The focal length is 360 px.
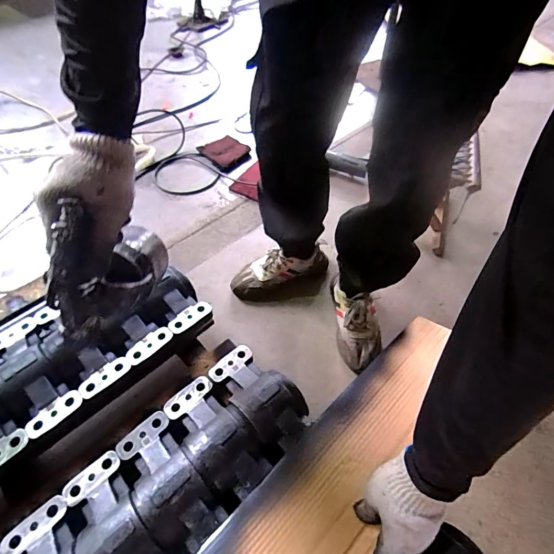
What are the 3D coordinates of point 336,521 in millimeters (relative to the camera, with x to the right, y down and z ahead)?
(75, 309, 459)

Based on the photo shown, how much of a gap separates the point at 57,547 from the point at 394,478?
434mm

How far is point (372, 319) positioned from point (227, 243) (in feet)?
1.494

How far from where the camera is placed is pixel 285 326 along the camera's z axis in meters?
0.872

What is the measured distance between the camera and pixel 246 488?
19.87 inches

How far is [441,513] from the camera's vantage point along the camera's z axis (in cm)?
39.7

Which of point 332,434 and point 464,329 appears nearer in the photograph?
point 464,329

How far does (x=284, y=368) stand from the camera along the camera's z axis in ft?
2.711

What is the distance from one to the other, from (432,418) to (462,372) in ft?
0.219

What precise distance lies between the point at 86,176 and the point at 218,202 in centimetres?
78.2

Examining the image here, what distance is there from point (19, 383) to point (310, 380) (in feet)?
1.786

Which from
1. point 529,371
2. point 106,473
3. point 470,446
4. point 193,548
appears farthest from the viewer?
point 106,473

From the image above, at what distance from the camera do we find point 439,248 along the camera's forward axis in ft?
3.270

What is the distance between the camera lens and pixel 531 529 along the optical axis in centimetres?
64.8

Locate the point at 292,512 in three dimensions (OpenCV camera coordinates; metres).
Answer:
(0.020, 0.310, 0.478)

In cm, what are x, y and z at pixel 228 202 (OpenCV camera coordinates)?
(-15.1, -23.2, 112.0)

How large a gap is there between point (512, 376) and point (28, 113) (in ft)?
5.422

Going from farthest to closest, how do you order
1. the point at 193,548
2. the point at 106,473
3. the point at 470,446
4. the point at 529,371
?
the point at 106,473, the point at 193,548, the point at 470,446, the point at 529,371

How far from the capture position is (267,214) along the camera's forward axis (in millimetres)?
759

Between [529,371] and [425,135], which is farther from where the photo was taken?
[425,135]

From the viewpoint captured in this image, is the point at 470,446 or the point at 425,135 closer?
the point at 470,446

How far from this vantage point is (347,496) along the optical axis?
18.76 inches

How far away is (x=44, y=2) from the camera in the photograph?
5.737 feet
